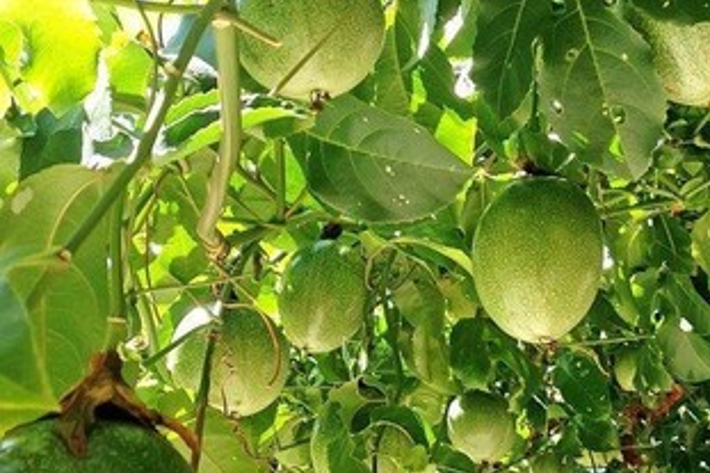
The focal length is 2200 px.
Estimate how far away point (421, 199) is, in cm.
89.3
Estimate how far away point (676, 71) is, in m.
0.864
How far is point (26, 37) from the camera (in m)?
0.907
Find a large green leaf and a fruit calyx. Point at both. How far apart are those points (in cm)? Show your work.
Large green leaf: pixel (571, 51), depth ~ 86.9 cm
Fruit calyx: pixel (108, 407), depth ~ 64.3 cm
Difference in the image plane ~ 18.7 cm
Depth difference = 86.9 - 64.3 = 22.6 cm
Total distance = sqrt(difference in the image plane**2 + depth difference**2) = sqrt(18.7**2 + 22.6**2) = 29.3 cm
